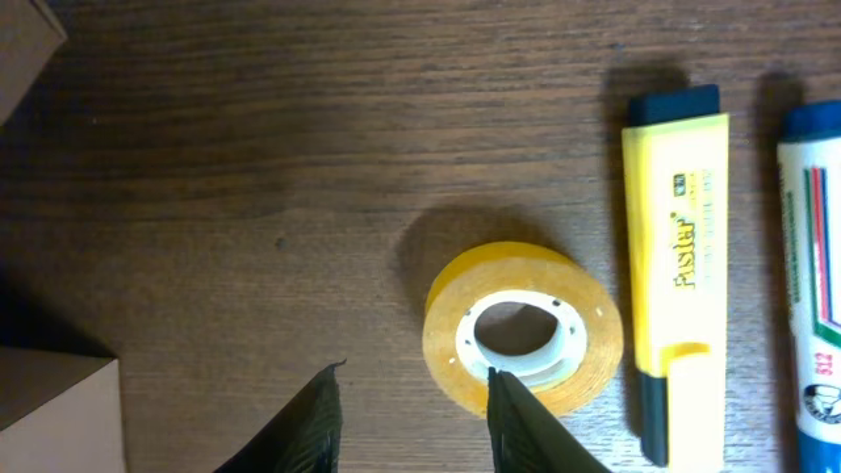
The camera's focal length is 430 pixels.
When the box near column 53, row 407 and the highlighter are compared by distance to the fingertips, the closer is the highlighter.
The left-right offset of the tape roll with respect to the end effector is 37 mm right.
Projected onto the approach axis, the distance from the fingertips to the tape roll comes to 45 mm.
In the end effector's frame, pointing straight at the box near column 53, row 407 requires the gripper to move down.
